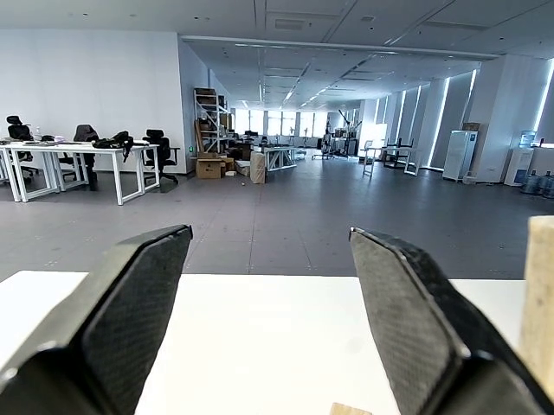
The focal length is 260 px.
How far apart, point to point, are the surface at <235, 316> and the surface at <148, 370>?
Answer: 319 millimeters
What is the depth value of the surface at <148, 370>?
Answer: 70 millimeters
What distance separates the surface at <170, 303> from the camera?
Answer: 83 millimeters
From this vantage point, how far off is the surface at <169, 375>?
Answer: 280 millimeters
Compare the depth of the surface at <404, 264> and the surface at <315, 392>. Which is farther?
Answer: the surface at <315, 392>
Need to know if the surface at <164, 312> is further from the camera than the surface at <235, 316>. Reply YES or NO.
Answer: NO
